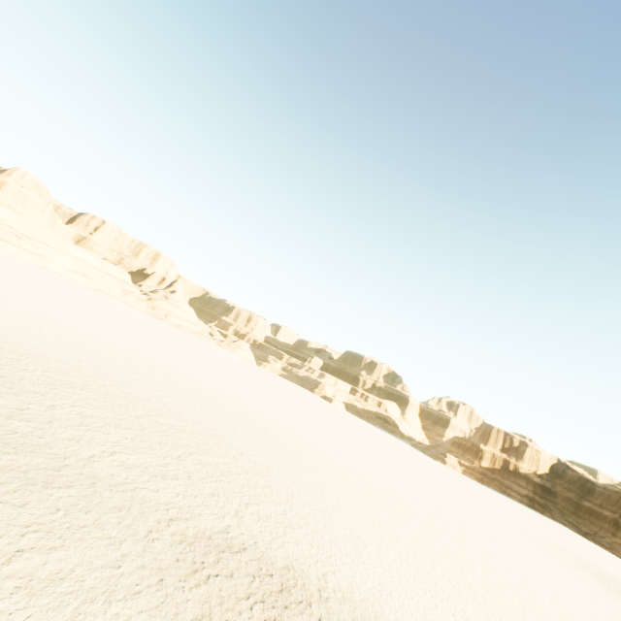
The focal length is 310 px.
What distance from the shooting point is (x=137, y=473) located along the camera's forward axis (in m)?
10.5

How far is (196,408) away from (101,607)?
16.1 m

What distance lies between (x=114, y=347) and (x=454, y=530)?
31.3 meters

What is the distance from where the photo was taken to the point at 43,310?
27703 millimetres

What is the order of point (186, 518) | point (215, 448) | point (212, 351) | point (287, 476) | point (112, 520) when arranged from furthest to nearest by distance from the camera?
point (212, 351), point (287, 476), point (215, 448), point (186, 518), point (112, 520)

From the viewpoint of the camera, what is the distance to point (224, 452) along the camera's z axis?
16.1m

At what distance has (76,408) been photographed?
12844mm

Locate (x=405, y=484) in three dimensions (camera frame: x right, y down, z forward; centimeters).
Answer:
(949, 1747, 3114)

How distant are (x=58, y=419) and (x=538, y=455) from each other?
326ft

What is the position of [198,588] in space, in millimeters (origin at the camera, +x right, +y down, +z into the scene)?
(-2607, 6467, 7223)

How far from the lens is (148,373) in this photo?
24.5m

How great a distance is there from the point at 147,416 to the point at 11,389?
5.59m

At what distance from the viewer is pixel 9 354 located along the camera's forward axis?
14.9 meters

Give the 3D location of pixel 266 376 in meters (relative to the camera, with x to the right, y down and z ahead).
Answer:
(-11.30, 17.02, 79.50)

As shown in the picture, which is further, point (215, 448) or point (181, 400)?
point (181, 400)

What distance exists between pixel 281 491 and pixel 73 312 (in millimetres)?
32319

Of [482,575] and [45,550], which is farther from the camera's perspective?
[482,575]

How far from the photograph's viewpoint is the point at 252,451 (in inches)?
724

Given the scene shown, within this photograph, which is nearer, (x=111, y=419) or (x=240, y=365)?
(x=111, y=419)

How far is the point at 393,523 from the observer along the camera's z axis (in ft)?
59.6

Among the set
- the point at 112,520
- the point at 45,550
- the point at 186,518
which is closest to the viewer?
the point at 45,550

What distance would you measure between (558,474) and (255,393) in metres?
84.9

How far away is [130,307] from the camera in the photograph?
75688 mm
